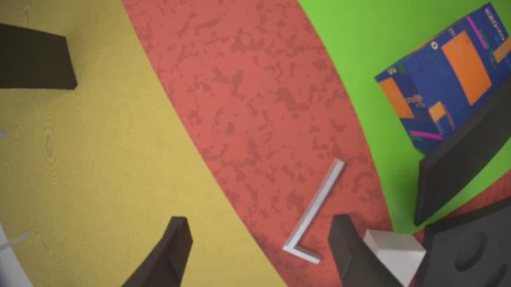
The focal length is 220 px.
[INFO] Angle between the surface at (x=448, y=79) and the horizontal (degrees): 0°
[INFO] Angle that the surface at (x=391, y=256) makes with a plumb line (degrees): 90°
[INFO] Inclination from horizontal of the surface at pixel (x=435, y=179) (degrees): 39°
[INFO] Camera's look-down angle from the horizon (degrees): 78°
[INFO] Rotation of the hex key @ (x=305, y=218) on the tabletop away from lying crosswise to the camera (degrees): 65°
